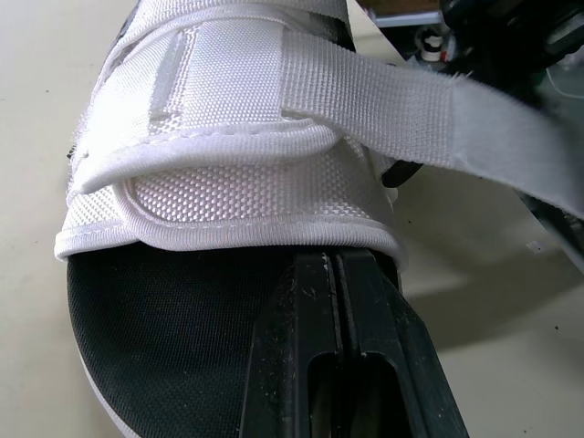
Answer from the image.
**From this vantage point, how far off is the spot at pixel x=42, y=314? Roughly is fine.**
134 millimetres

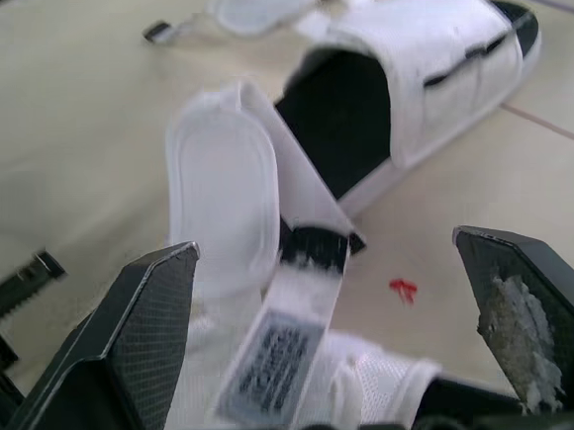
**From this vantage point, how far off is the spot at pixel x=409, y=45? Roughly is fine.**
179 millimetres

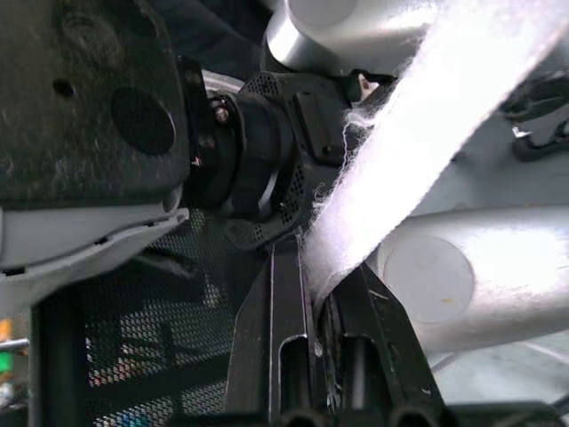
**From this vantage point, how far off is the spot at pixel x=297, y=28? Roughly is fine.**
263 millimetres

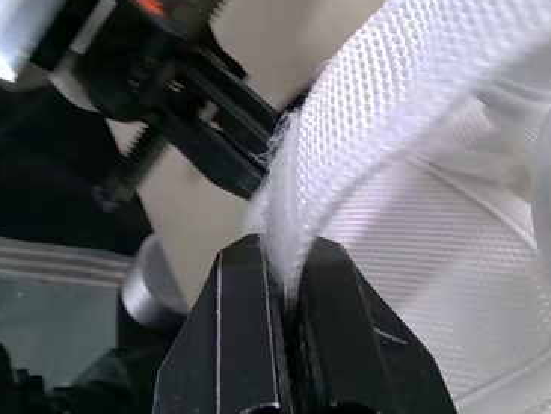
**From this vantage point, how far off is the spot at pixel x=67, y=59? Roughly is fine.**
192 millimetres

